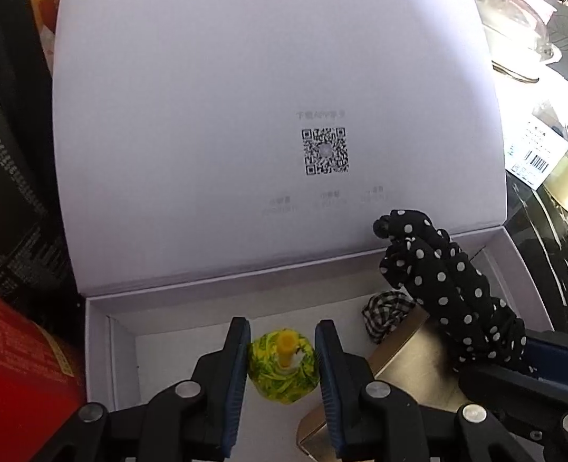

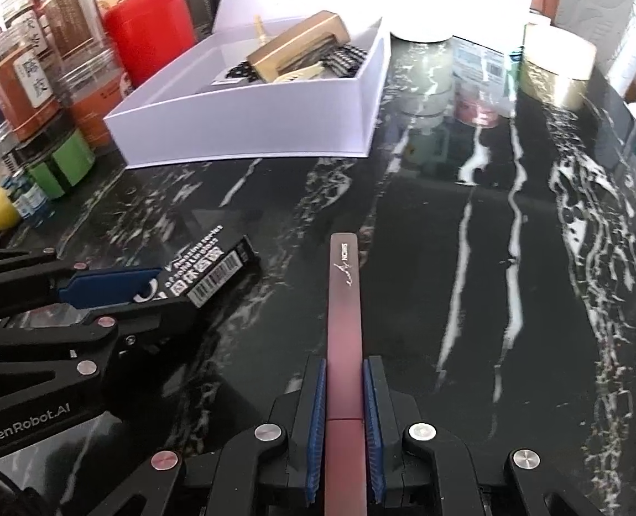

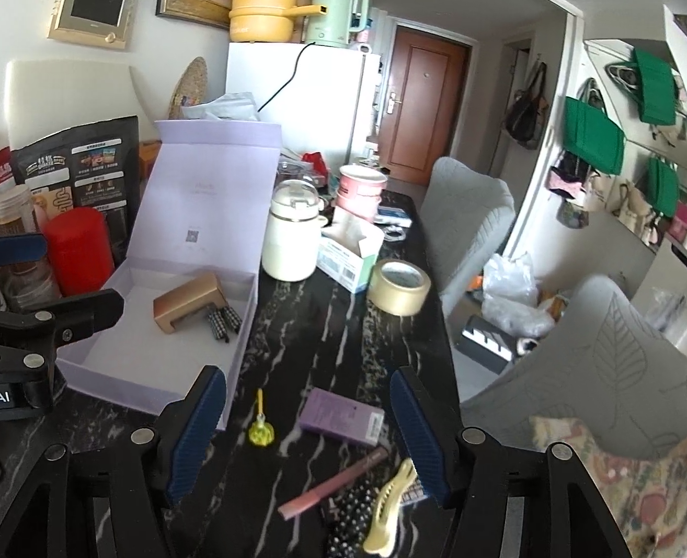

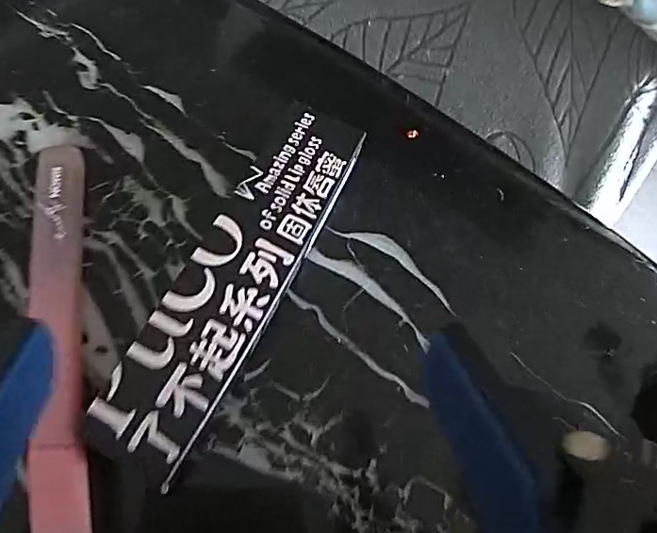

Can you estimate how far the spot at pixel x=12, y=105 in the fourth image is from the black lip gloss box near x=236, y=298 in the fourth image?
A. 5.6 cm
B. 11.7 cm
B. 11.7 cm
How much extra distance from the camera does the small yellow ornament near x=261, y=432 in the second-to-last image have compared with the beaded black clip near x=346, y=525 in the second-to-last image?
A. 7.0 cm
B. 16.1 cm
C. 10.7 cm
A. 7.0 cm
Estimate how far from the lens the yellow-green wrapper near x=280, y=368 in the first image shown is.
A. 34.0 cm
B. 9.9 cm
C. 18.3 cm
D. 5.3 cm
B. 9.9 cm
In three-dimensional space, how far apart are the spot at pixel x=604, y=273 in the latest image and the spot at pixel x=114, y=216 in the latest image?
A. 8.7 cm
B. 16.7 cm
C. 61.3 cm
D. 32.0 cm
B. 16.7 cm
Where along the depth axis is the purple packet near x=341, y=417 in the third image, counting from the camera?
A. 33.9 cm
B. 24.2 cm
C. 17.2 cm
A. 33.9 cm
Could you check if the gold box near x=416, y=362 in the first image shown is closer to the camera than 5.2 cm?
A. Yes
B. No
B. No
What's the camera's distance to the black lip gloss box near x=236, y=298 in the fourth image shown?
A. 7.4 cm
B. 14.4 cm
B. 14.4 cm
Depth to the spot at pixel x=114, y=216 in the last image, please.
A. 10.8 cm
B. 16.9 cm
B. 16.9 cm
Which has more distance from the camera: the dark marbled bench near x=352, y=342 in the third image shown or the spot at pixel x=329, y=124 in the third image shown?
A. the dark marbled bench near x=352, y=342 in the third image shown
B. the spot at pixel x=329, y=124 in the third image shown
B. the spot at pixel x=329, y=124 in the third image shown
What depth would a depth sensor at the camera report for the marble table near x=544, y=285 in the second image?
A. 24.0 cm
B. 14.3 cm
B. 14.3 cm
